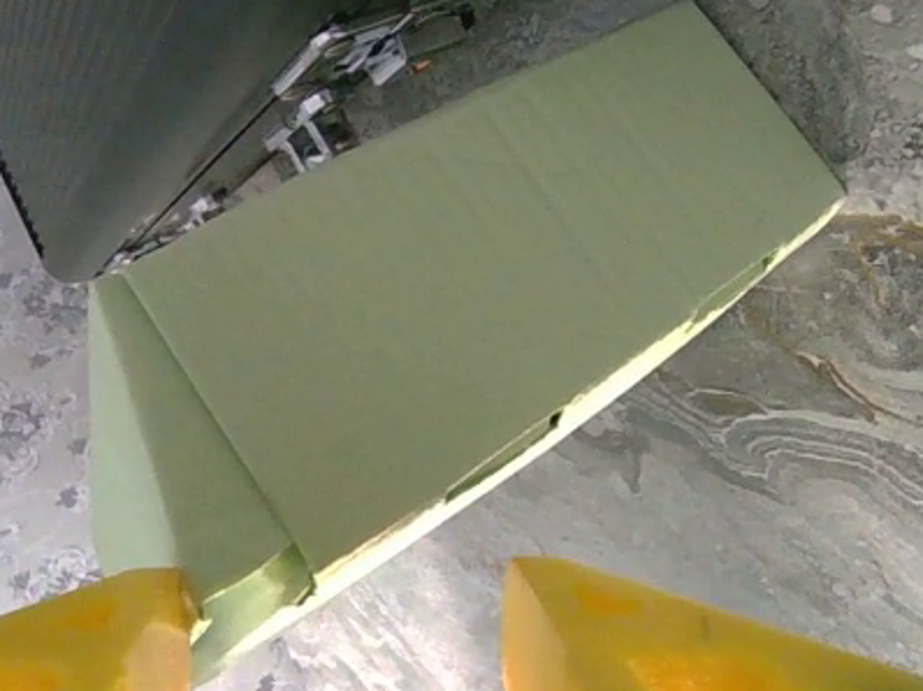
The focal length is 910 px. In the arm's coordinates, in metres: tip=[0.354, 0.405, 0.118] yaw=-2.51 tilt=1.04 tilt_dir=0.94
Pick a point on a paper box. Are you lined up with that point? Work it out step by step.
Paper box: pixel (455, 311)
Where the gripper would land if lowered straight down: (907, 271)
Offset right in the image ≈ -0.020 m
Offset up in the image ≈ 0.012 m (measured in the arm's xy plane; from this camera angle, the point appears below the landing spot)
Image right, in the arm's axes = (cos(yaw), sin(yaw)) = (cos(-2.51), sin(-2.51)) = (-0.807, -0.590)
Image up, in the arm's axes = (-sin(yaw), cos(yaw)) = (0.590, -0.807)
Move = offset right * image right + offset up * image up = -0.020 * (-0.807, -0.590) + 0.012 * (0.590, -0.807) = (0.023, 0.002) m
Goal = tip + move = (0.354, 0.405) + (0.023, 0.002) = (0.377, 0.407) m
Length of the move = sqrt(0.023^2 + 0.002^2) = 0.023 m
Lined up (within 0.02 m)? 0.023 >= 0.02, so no
